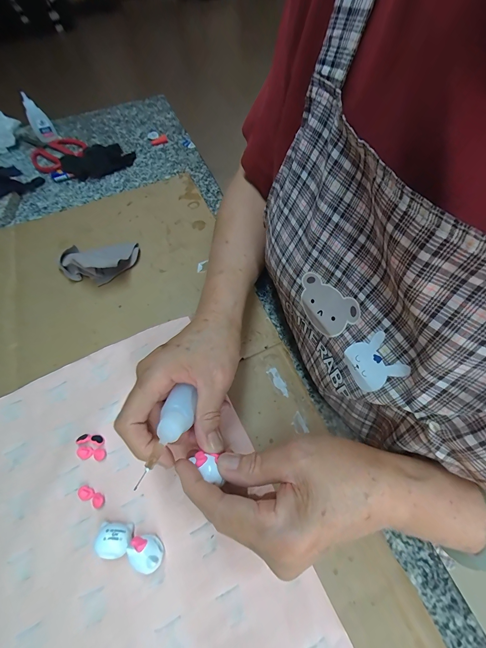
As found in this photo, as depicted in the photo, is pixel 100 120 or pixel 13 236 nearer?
pixel 13 236

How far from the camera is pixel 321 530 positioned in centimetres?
14.7

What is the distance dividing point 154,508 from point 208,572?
6.2 centimetres

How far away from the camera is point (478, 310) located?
123mm

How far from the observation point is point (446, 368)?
0.456 ft

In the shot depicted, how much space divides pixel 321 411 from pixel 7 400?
1.023 ft

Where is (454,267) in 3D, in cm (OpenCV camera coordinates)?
(9.2, -2.4, 12.1)

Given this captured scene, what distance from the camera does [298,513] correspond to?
149 millimetres

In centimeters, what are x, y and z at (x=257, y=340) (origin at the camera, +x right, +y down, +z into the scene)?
(1.6, 1.8, 30.1)

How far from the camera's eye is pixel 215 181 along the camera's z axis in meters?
0.451

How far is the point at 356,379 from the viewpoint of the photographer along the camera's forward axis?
188mm

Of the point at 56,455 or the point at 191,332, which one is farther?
the point at 56,455

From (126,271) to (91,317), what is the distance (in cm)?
7.0

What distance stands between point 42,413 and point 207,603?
21.7 centimetres

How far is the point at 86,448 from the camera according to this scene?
246 mm

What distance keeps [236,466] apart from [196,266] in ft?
0.800

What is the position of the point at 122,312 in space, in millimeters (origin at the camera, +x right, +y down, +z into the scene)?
(-142, -14, 327)

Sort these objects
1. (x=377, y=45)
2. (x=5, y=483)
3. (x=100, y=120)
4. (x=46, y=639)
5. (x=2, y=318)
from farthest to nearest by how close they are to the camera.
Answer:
1. (x=100, y=120)
2. (x=2, y=318)
3. (x=5, y=483)
4. (x=46, y=639)
5. (x=377, y=45)

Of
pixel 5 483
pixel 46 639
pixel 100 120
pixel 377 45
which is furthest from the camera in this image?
pixel 100 120

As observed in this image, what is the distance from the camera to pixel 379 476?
0.530ft

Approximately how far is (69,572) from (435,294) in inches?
12.23

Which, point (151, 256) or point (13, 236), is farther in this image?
point (13, 236)

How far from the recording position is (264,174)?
28.9cm
